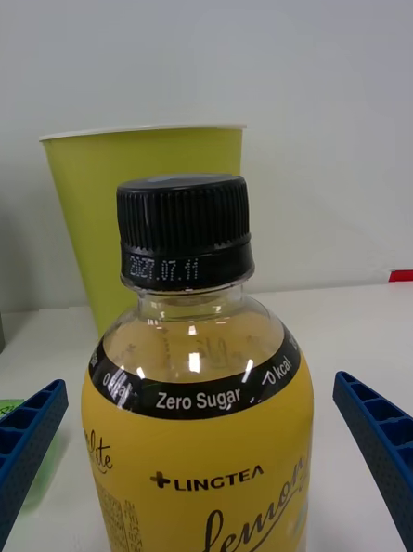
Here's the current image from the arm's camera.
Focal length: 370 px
[request] Distance between point [282, 139] and point [326, 442] please
Options: 21.4 in | 9.7 in | 14.4 in
[reply] 14.4 in
[request] When you look at this photo, can you tell me which of the two, point [236, 347] or point [326, 442], is positioned farther away from the camera that took it?
Options: point [236, 347] | point [326, 442]
[reply] point [326, 442]
[request] Point [282, 139] and point [174, 291]: which is further from the camera?
Options: point [282, 139] | point [174, 291]
[reply] point [282, 139]
[request] Let me know the depth of point [318, 69].
Options: 8.8 in | 35.6 in | 17.7 in
[reply] 17.7 in
[request] Camera-to-point [384, 151] range?
Options: 32.7 in | 55.5 in | 19.3 in
[reply] 19.3 in
